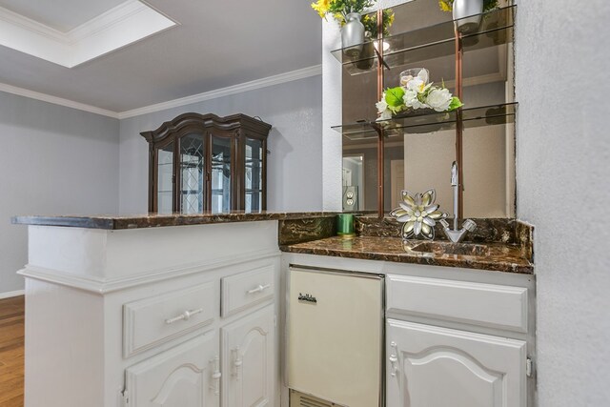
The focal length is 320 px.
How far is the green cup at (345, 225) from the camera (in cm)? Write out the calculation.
Opposite edges: (345, 213), (345, 235)
True size ≈ 12.5 cm
Size in the image = 235 - 213 = 22 px
Distance from the camera = focal length * true size / size in the image = 320 * 12.5 / 22 = 181.8 cm
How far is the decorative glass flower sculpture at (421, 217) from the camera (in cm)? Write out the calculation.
Opposite edges: (389, 213), (446, 213)
True size ≈ 28.3 cm
Size in the image = 446 - 389 = 57 px
Distance from the camera = focal length * true size / size in the image = 320 * 28.3 / 57 = 158.9 cm
